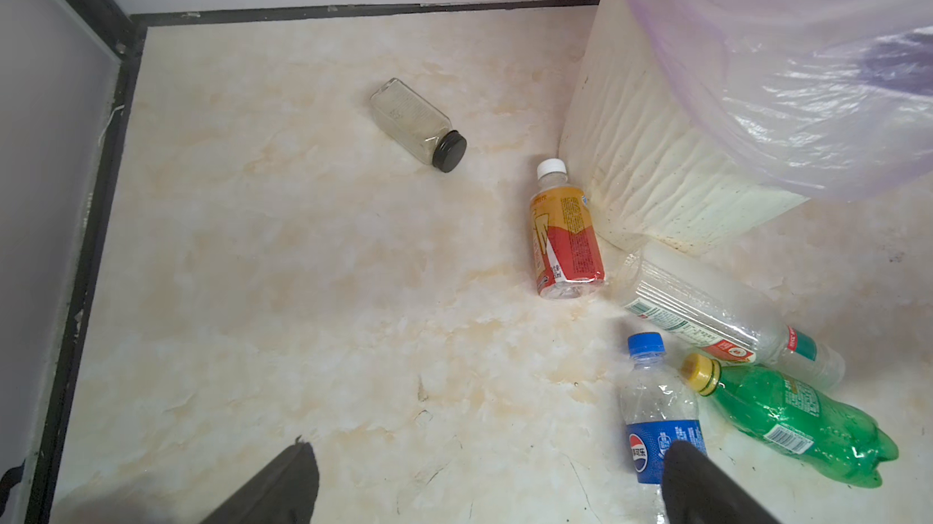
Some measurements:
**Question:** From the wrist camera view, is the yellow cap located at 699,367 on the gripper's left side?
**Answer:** no

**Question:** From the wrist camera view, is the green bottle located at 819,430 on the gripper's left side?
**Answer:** no

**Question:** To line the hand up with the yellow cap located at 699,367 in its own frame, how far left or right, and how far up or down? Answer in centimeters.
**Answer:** The sideways and vertical offset from the gripper's axis to the yellow cap located at 699,367 is 18.4 centimeters to the right and 13.7 centimeters down.

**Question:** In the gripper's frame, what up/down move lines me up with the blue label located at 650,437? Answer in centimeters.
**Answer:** The TCP, moving up or down in gripper coordinates to center on the blue label located at 650,437, needs to go 16.4 centimeters down.

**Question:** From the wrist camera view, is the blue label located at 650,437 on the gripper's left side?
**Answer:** no

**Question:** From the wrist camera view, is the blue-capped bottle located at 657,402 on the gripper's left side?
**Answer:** no

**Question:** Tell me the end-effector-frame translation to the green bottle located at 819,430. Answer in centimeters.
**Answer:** The hand-frame displacement from the fingertips to the green bottle located at 819,430 is 26.4 centimeters to the right, 16.1 centimeters down and 14.4 centimeters forward.

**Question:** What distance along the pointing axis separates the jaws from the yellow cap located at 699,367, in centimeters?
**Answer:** Close to 18.5 centimeters.

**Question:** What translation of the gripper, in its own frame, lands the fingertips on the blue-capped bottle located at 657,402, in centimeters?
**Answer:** Shift 13.9 centimeters to the right, 14.6 centimeters down and 15.7 centimeters forward.

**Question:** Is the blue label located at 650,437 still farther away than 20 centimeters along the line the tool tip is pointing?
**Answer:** no

